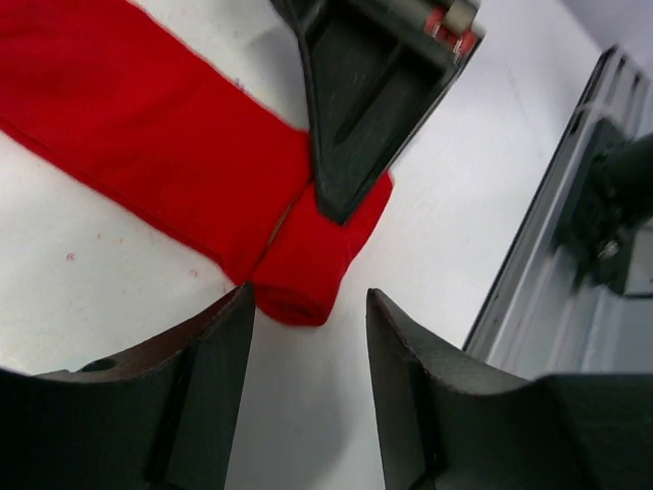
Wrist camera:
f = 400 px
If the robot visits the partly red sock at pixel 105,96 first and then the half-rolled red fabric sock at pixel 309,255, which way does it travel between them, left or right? right
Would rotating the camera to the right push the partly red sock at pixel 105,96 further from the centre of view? yes
